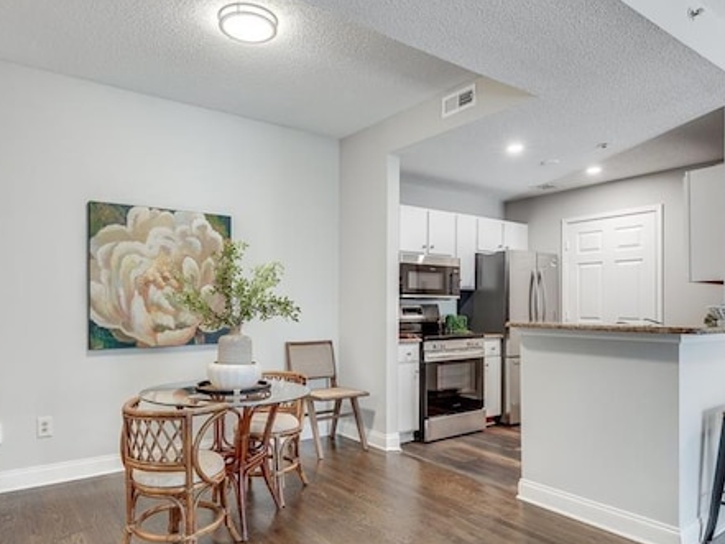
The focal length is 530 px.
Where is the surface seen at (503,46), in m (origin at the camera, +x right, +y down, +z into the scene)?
(0.71, -1.13, 2.76)

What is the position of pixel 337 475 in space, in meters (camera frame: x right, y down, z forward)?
(-0.17, 1.42, 3.64)

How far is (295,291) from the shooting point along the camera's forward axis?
15.2 feet

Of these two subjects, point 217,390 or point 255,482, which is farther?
point 255,482

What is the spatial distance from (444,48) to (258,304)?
167 cm

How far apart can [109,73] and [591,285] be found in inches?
196

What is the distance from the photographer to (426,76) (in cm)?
369

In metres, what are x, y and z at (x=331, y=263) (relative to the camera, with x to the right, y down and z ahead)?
(-0.29, -0.07, 4.89)

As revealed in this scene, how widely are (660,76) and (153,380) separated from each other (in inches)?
149

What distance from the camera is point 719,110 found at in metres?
3.57

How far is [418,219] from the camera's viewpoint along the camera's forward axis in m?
5.18

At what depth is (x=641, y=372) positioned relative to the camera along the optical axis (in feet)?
8.93

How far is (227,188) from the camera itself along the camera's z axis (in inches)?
169

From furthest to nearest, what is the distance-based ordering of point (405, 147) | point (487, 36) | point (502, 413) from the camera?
1. point (502, 413)
2. point (405, 147)
3. point (487, 36)

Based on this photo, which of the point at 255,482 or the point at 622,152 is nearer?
the point at 255,482

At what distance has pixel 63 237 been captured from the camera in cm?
352

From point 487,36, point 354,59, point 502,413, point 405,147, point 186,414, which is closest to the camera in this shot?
point 186,414

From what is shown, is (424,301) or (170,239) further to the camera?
(424,301)

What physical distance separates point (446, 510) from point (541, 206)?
4.27 m

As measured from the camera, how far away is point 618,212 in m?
5.66

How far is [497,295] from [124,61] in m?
3.94

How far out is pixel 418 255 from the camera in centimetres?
509

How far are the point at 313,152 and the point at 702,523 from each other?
3863 mm
